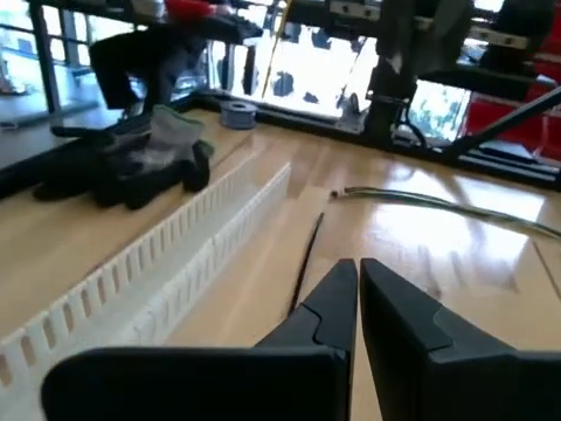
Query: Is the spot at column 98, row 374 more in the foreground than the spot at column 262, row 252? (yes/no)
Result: Yes.
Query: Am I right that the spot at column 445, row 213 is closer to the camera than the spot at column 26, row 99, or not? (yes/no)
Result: Yes.
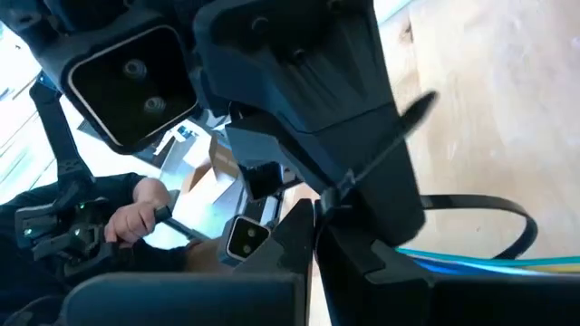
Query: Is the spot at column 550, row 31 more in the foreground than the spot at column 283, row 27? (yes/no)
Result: No.
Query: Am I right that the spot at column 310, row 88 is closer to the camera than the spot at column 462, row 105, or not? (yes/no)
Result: Yes.
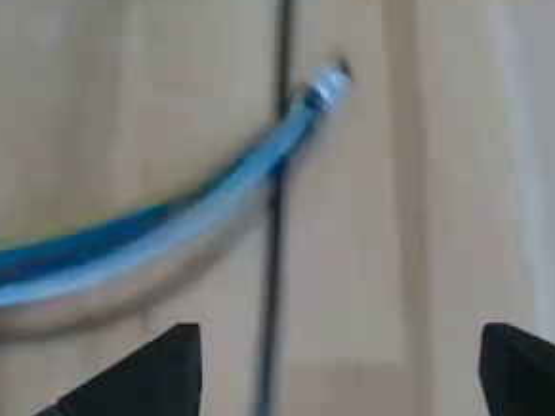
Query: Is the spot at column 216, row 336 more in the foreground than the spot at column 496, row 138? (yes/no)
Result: Yes.
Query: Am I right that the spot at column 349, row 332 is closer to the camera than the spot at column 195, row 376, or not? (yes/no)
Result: No.
